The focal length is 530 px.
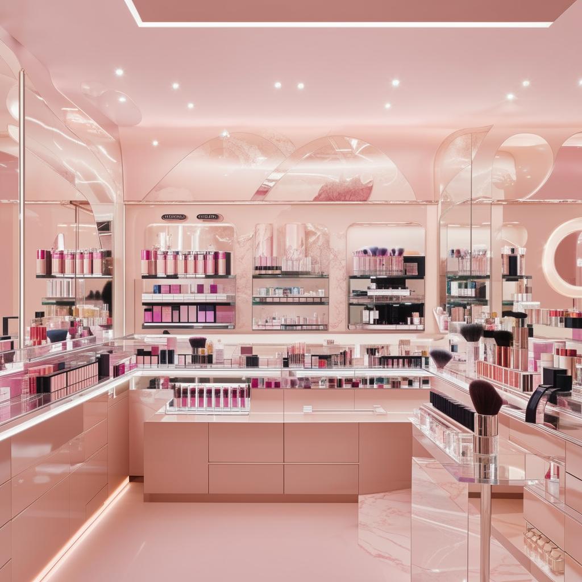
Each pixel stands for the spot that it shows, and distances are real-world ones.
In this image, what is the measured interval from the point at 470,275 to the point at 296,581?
10.7 ft

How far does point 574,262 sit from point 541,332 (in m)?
1.15

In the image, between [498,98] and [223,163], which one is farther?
[223,163]

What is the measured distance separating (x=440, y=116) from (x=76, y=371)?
3.68 m

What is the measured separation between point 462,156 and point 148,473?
3974mm

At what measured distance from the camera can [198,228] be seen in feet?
17.7

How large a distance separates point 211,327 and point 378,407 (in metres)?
1.92

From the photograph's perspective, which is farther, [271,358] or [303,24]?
[271,358]

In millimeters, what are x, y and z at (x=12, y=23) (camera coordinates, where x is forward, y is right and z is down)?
(3105, -1640, -1573)

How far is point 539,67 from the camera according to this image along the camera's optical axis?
3.75m

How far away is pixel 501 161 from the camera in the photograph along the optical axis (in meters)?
4.89

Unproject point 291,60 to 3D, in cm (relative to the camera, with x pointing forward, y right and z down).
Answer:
(363, 0, -158)

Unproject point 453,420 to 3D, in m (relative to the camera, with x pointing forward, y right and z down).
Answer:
(2.48, 0.77, 0.61)

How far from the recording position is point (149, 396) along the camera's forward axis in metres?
4.62

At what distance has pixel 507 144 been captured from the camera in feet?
15.8

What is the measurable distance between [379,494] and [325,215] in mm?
2679

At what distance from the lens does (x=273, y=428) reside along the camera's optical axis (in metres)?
4.14

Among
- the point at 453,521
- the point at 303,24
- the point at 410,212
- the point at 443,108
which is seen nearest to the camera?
the point at 453,521

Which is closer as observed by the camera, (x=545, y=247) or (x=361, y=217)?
(x=545, y=247)

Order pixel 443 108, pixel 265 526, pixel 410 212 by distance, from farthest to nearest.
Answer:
pixel 410 212, pixel 443 108, pixel 265 526

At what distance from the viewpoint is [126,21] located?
10.1 feet

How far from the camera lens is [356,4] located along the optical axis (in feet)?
9.52

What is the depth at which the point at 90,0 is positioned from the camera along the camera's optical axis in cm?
286
